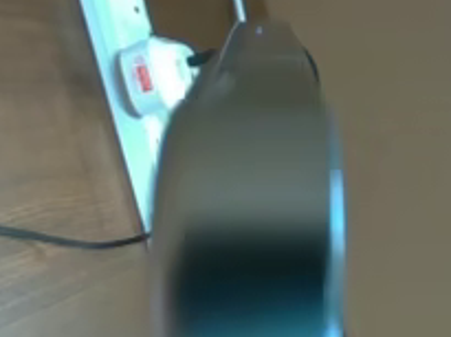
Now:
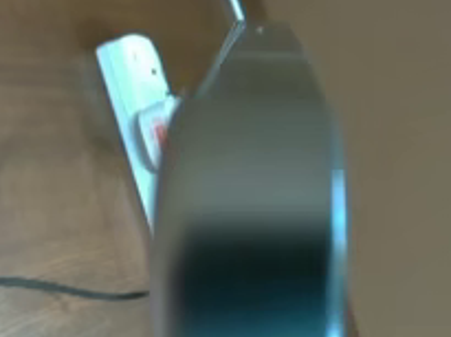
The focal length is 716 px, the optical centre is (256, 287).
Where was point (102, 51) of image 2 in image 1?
out of view
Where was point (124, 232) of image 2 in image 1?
[102, 177]
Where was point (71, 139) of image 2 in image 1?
[48, 77]
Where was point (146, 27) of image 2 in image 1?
out of view
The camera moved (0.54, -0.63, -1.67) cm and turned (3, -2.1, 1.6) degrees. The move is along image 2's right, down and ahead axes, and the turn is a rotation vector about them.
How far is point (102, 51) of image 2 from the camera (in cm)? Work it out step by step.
Match in image 1: out of view, so can't triangulate
Depth by eye ≈ 52.3 cm
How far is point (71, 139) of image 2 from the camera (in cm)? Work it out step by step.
Match in image 1: (48, 77)
Lens distortion: small
Without the rotation = (48, 77) rotated by (-3, 2.1, -1.6) degrees = (74, 124)
Shift in y = 124 − 139 = -15 px
Pixels from centre = 124 − 287 = -163 px
Depth = (focal length × move down − pixels from centre × move ahead) ÷ shift = (716 × (-0.63) − (-163) × (-1.67)) ÷ (-15) = (-451.08 − 272.21) ÷ (-15) = -723.29 ÷ (-15) = 48.2 cm
